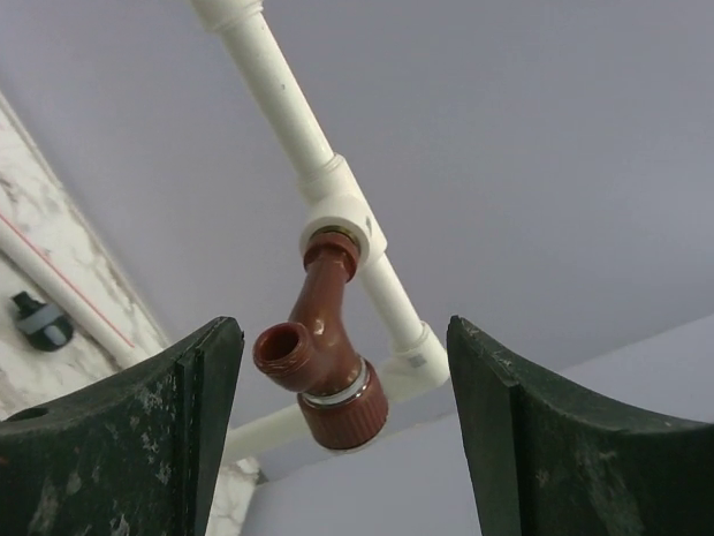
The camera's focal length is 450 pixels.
| viewer distance to the point at (x=272, y=16) | 0.531 meters. |
| the point at (x=574, y=299) vs the brown faucet located at (x=329, y=340) closest | The brown faucet located at (x=329, y=340). |
| depth to the point at (x=629, y=367) | 0.622 meters. |
| range to the point at (x=404, y=345) | 0.307 meters. |
| which nearer the point at (x=352, y=185) or the point at (x=298, y=7) | The point at (x=352, y=185). |
